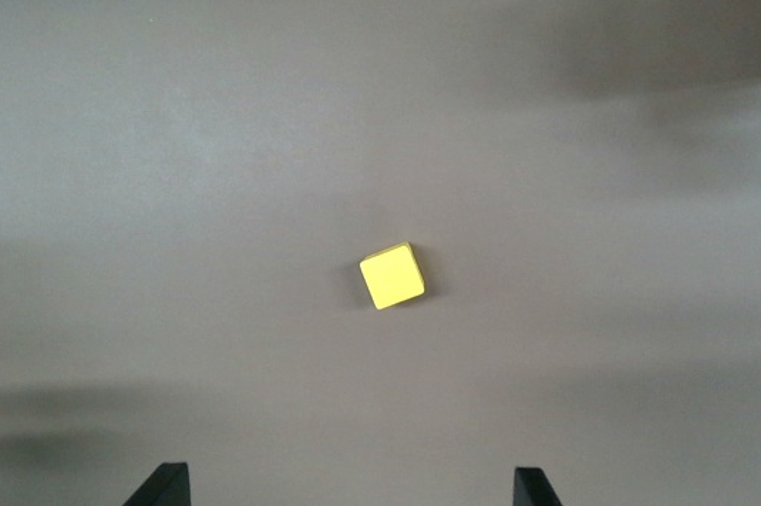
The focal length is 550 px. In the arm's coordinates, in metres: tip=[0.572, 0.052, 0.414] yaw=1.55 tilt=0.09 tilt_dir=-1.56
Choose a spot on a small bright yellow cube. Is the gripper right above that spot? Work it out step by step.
Small bright yellow cube: pixel (391, 272)
Going straight down, the gripper lands at: (412, 297)
Gap right in the image ~ -0.020 m
Gap up in the image ~ 0.025 m
Image right, in the arm's axes = (cos(yaw), sin(yaw)) = (cos(1.55), sin(1.55)) = (0.021, 1.000)
Image up, in the arm's axes = (-sin(yaw), cos(yaw)) = (-1.000, 0.021)
Move = gap right * image right + gap up * image up = -0.020 * (0.021, 1.000) + 0.025 * (-1.000, 0.021) = (-0.025, -0.019) m
New position = tip + move = (0.572, 0.052) + (-0.025, -0.019) = (0.547, 0.033) m
Distance to move = sqrt((-0.025)**2 + (-0.019)**2) = 0.031 m
Lined up (within 0.02 m)? 0.031 >= 0.02, so no
